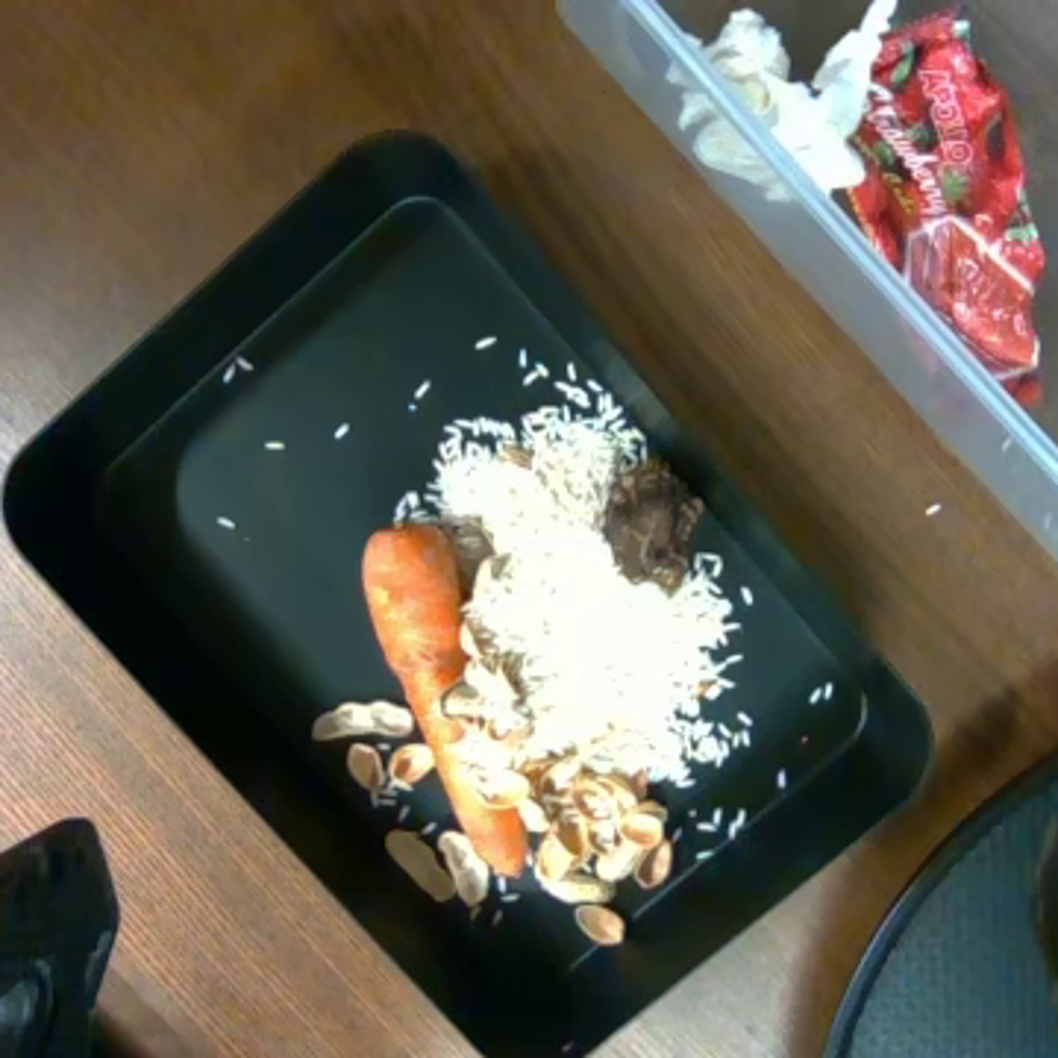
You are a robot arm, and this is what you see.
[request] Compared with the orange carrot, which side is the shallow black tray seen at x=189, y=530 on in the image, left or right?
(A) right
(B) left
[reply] B
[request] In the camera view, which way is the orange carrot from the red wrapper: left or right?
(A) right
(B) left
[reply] B
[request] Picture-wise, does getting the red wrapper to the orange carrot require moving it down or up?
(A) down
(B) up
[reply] A
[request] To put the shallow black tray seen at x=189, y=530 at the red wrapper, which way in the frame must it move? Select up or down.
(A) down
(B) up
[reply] B
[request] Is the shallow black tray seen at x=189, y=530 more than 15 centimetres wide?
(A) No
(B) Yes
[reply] B
